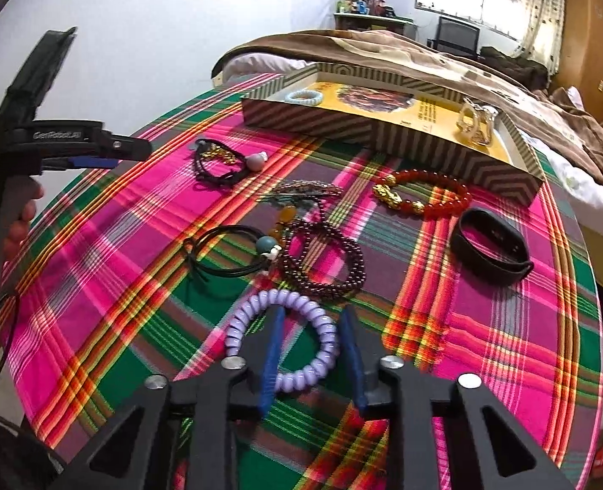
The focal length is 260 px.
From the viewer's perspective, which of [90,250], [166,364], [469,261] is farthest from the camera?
[90,250]

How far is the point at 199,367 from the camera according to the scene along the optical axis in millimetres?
111

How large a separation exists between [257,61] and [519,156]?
2.553 feet

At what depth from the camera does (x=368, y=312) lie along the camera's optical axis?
13.0 centimetres

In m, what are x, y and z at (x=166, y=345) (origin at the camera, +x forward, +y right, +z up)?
(0.117, -0.072, -0.053)

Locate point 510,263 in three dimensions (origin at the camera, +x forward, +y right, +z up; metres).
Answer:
(0.124, 0.130, -0.011)

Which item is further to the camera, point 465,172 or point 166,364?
point 465,172

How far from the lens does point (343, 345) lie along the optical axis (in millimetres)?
103

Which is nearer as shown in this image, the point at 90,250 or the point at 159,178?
the point at 90,250

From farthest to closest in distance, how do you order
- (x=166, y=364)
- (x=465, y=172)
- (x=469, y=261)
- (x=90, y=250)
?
1. (x=465, y=172)
2. (x=90, y=250)
3. (x=469, y=261)
4. (x=166, y=364)

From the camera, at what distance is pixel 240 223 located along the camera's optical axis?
6.80 inches

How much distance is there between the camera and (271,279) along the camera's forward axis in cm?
14.4

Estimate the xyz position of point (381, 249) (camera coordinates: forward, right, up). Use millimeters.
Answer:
(156, 49, -2)

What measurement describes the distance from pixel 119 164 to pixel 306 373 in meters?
0.30

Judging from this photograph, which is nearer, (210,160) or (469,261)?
(469,261)

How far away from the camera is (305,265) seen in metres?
0.15

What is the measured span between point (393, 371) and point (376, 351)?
1.2 centimetres

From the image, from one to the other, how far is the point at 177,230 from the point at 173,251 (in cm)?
1.9

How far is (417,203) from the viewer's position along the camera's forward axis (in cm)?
17.2

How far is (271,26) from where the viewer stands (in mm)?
1400

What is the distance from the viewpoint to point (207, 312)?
131 mm

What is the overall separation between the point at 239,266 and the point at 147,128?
1.007 ft

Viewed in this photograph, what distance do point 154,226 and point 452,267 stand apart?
210 mm
